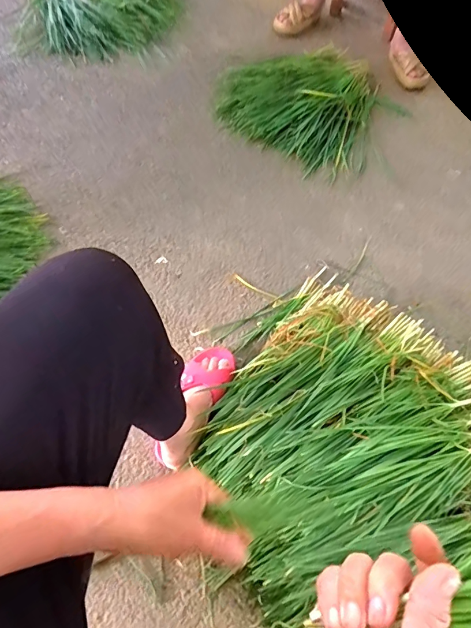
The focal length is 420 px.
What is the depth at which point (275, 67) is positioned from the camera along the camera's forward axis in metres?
1.42

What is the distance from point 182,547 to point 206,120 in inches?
54.82

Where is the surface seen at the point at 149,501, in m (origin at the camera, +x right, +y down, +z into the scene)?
(-0.063, 0.139, 0.307)

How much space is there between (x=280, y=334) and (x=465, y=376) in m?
0.33

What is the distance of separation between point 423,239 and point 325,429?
25.92 inches

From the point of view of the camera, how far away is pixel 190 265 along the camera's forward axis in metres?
1.05

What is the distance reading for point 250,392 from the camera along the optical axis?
0.74m

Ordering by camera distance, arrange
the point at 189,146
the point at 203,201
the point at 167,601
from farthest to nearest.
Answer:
1. the point at 189,146
2. the point at 203,201
3. the point at 167,601

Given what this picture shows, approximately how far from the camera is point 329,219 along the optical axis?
44.29 inches

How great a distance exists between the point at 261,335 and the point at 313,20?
1.43 meters

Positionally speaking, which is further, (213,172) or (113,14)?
(113,14)

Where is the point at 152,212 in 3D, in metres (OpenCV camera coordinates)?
(-0.234, -0.288, 1.181)

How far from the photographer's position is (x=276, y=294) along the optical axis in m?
0.99

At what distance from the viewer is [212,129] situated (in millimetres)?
1396

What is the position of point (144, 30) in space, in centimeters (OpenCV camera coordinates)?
(-39.1, -121.7, 179.3)

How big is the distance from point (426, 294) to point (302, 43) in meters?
1.32

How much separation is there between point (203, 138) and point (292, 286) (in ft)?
2.23

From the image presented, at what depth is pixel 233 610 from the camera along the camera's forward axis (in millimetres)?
661

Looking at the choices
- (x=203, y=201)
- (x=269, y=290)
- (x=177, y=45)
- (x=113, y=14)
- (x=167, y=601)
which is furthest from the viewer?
(x=113, y=14)

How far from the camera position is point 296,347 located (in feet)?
2.56

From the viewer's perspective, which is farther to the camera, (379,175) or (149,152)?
(149,152)

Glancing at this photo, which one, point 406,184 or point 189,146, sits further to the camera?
point 189,146

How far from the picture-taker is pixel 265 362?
78.7 centimetres
